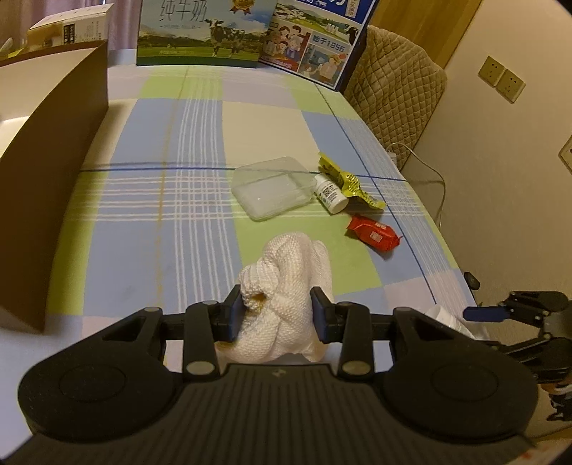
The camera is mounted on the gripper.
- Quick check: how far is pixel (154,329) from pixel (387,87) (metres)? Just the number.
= 0.844
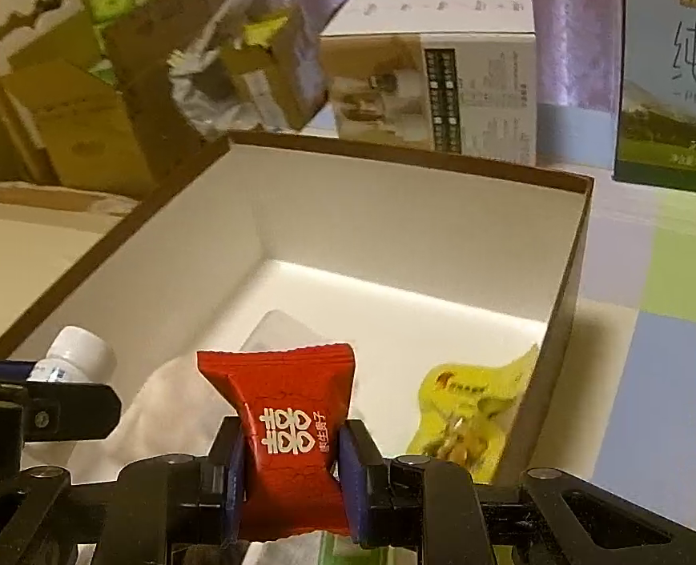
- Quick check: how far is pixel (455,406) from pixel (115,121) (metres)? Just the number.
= 0.951
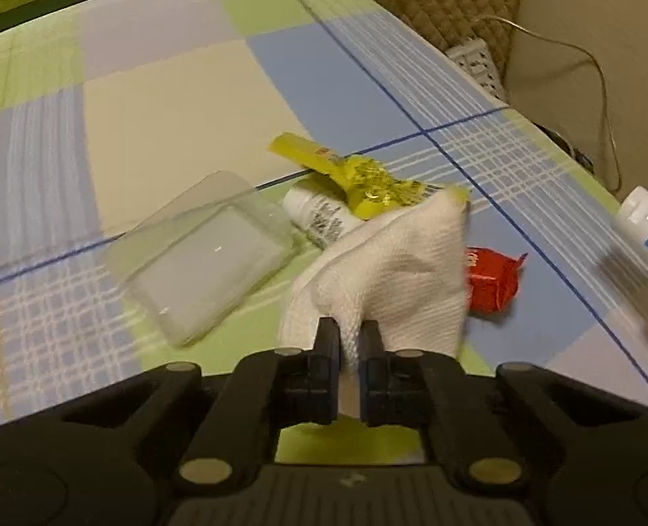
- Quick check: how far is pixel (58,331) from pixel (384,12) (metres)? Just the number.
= 0.408
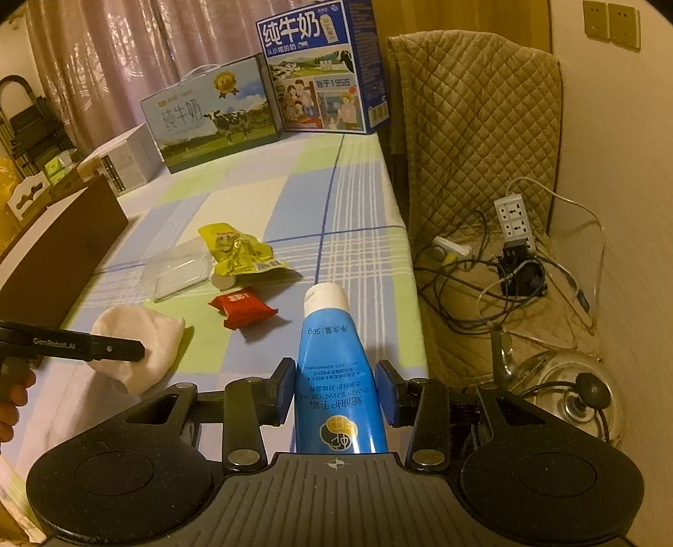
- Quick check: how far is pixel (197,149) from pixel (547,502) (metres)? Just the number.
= 0.751
